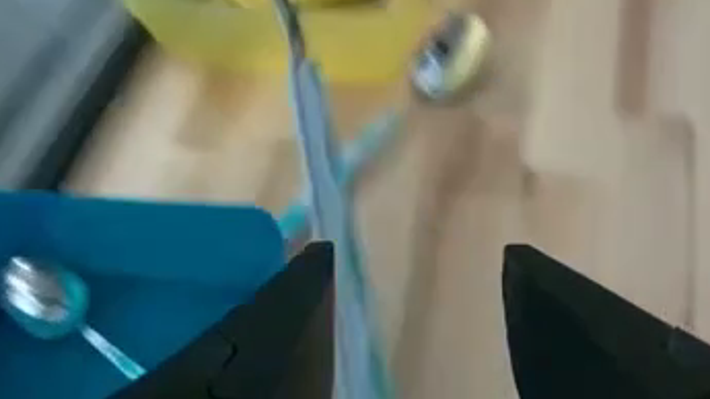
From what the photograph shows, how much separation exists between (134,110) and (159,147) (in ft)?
0.137

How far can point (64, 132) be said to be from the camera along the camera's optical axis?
42.3 centimetres

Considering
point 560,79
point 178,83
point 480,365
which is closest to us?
point 480,365

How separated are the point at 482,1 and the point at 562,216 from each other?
17.2 centimetres

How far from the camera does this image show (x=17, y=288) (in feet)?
1.169

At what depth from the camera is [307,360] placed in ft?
0.255

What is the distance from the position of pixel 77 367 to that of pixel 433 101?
0.244 meters

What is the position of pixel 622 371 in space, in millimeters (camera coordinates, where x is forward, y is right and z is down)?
(68, 27, 17)

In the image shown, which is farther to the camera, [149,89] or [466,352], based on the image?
[149,89]

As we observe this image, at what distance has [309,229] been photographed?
36.6 centimetres

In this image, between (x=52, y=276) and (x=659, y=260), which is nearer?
(x=659, y=260)

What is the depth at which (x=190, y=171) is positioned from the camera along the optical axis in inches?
15.97

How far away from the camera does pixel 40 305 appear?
13.82 inches

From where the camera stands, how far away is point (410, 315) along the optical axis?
332 millimetres

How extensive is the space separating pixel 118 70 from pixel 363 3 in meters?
0.174

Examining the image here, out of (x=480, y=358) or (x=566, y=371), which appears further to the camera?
(x=480, y=358)

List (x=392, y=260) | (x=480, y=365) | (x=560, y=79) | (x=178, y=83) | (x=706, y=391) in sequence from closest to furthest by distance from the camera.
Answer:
(x=706, y=391) < (x=480, y=365) < (x=392, y=260) < (x=560, y=79) < (x=178, y=83)

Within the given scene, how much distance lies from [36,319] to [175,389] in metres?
0.327

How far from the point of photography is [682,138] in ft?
1.167

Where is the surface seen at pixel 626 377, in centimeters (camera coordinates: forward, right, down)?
(6.7, 2.7, 1.8)

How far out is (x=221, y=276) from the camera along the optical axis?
1.165 feet

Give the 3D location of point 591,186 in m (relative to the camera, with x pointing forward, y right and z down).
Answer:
(0.351, 0.125, -0.007)

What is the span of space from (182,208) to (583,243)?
0.647ft
